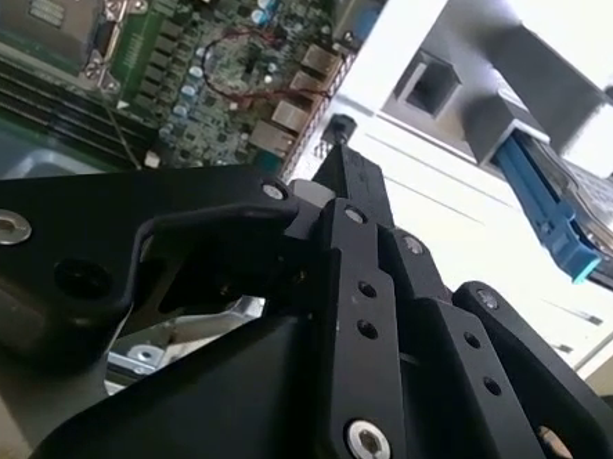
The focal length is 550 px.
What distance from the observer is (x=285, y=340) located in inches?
3.31

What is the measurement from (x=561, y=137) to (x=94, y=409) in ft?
0.738

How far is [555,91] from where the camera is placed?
256 mm

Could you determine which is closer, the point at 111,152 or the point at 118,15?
the point at 118,15

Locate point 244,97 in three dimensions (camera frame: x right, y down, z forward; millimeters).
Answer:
(-39, -84, 343)

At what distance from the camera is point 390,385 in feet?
0.245

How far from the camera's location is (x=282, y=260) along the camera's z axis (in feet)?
0.371

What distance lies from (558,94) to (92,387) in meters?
0.248

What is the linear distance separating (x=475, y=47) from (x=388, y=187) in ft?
0.384

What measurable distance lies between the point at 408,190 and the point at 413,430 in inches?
13.23

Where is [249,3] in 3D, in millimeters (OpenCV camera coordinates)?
(-33, -131, 311)

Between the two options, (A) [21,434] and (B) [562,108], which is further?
(B) [562,108]

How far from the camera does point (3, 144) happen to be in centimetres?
35.8

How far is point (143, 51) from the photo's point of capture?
0.330 m

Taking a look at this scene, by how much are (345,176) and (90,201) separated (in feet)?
0.225

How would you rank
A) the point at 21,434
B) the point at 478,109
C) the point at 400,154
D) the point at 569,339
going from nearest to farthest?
1. the point at 21,434
2. the point at 478,109
3. the point at 400,154
4. the point at 569,339

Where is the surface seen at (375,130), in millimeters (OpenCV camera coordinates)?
(48, -69, 378)

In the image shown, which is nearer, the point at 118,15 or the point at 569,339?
the point at 118,15

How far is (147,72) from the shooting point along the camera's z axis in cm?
33.1

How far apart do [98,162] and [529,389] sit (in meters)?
0.339

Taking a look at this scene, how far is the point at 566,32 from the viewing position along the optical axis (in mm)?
328

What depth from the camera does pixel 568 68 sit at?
0.259m

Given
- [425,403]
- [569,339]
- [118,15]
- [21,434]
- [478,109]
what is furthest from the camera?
[569,339]
